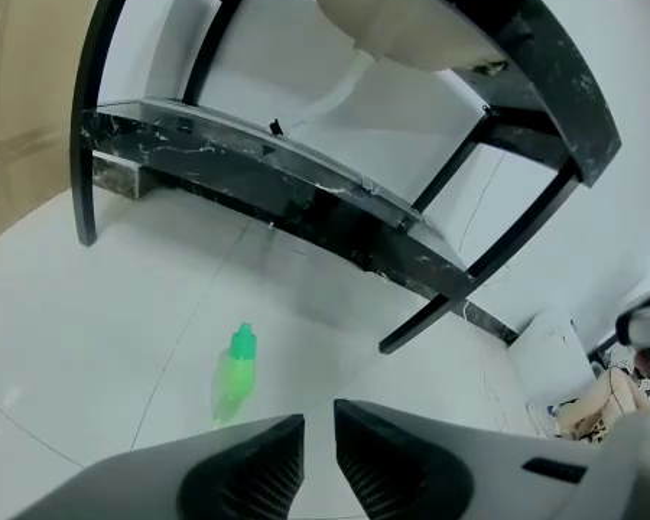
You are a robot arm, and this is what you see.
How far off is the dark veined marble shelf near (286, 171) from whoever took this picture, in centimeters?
Approximately 34.4cm.
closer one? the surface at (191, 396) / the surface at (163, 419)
The surface at (163, 419).
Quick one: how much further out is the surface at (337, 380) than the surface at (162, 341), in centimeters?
Approximately 13.7cm.
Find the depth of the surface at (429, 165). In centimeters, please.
Approximately 77.0cm.
